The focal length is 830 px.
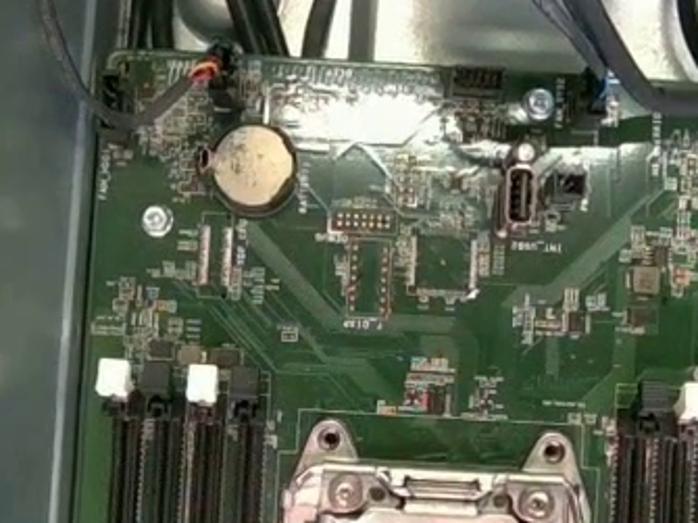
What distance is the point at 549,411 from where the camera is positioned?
20.2cm

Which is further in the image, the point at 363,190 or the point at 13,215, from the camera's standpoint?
the point at 363,190

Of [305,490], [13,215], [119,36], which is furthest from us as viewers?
[119,36]

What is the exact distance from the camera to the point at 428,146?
8.41 inches

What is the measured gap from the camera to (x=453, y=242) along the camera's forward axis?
0.210 metres

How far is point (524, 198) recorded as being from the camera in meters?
0.199

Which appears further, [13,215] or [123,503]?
[123,503]

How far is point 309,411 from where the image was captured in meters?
0.203

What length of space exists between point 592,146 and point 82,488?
0.153 m

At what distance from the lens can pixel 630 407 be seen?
0.200m

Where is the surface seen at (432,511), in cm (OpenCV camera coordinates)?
(2.0, 6.0, 19.3)

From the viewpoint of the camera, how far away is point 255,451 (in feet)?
0.655

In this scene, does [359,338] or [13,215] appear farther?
[359,338]

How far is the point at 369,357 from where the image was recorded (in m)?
0.205

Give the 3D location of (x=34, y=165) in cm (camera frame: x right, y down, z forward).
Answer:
(-6.8, -2.0, 18.3)

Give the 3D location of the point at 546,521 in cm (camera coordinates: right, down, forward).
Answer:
(4.8, 6.3, 19.3)

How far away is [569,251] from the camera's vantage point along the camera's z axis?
0.209 metres

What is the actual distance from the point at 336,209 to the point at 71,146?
65mm

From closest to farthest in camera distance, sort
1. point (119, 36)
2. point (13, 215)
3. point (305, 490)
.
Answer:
point (13, 215) → point (305, 490) → point (119, 36)

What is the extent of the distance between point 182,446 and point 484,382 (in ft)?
0.250

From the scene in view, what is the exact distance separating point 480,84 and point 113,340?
11.2 cm

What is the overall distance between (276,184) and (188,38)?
0.058 metres

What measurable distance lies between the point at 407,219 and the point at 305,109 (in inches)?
1.50
